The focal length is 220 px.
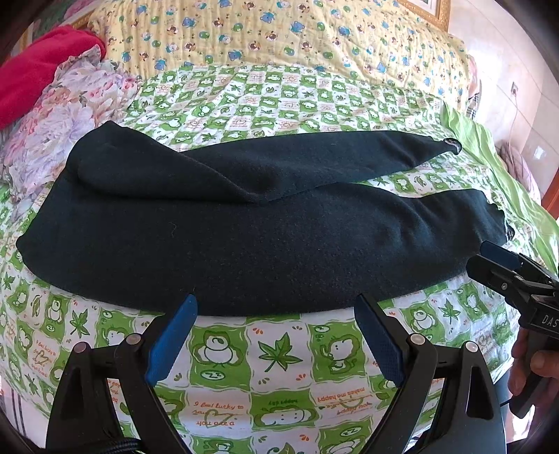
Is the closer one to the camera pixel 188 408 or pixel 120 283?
pixel 188 408

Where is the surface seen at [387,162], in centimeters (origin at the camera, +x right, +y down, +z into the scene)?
(17.2, -10.8, 28.4)

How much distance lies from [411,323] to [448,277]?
0.072 meters

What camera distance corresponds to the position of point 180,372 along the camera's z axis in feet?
0.360

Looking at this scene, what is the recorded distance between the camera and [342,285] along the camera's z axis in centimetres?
15.9

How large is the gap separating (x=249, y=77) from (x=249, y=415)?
0.579m

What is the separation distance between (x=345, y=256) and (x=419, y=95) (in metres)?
0.652

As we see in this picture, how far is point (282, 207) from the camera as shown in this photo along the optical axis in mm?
202

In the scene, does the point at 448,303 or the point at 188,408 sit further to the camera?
the point at 448,303

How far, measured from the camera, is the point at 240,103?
0.370 m

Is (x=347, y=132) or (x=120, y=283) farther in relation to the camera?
(x=347, y=132)

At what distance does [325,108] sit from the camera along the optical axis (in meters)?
0.400

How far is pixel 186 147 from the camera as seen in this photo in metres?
0.277

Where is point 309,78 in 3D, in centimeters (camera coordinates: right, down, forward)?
(8.3, -37.8, 42.1)

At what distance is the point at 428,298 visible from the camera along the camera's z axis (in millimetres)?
159

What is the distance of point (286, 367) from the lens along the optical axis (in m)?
0.120

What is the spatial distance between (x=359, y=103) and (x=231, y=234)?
0.479m
